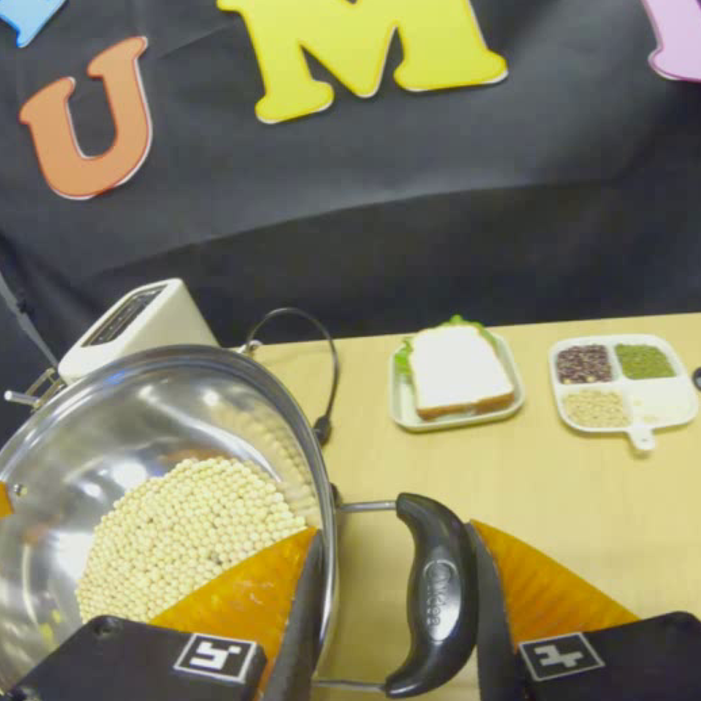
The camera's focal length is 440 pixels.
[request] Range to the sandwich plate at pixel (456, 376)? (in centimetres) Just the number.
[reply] 48.2
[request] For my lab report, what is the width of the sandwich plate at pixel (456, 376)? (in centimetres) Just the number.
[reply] 14.9
